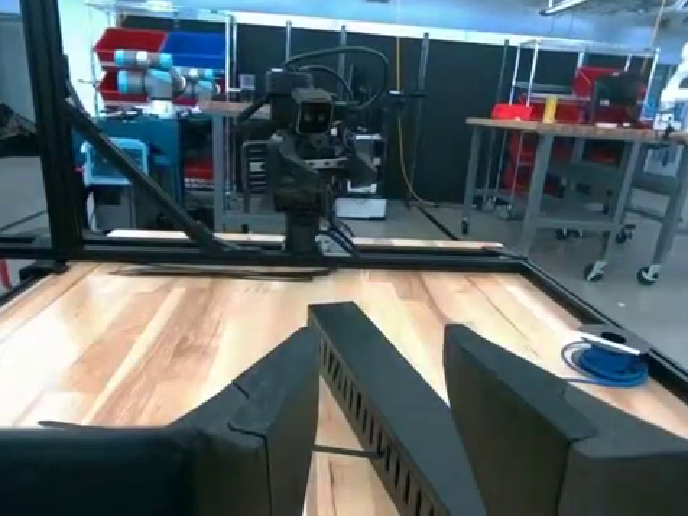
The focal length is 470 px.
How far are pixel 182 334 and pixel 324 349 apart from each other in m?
0.177

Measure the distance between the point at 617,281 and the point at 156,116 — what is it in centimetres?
305.5

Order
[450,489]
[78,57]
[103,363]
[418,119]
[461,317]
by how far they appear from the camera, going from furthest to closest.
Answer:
1. [418,119]
2. [78,57]
3. [461,317]
4. [103,363]
5. [450,489]

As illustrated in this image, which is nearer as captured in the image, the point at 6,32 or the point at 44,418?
the point at 44,418

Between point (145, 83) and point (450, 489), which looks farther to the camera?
point (145, 83)

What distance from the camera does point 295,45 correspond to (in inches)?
149.67

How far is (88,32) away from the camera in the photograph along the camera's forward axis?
3.281 meters

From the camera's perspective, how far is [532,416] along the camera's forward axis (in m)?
0.068

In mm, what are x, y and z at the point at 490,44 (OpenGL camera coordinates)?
(1266, 1851, -4057)

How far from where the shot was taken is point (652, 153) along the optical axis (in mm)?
3278

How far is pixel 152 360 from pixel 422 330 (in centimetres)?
30.2

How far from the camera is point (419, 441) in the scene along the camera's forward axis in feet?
0.946

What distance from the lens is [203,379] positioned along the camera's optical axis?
1.407ft

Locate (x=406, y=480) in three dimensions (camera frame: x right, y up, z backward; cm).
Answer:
(3.8, -13.4, -28.2)

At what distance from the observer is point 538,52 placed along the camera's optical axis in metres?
4.123

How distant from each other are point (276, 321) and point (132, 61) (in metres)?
2.948

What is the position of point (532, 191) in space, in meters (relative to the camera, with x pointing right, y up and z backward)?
(1.172, 0.413, -2.927)

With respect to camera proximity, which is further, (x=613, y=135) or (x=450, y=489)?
(x=613, y=135)

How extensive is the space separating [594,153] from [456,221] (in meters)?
1.157

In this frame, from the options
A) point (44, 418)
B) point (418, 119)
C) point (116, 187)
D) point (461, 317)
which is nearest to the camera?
point (44, 418)

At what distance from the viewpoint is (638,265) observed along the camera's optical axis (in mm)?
3343

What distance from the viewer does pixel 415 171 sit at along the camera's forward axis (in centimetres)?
425.4

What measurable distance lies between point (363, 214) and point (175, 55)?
1.869m
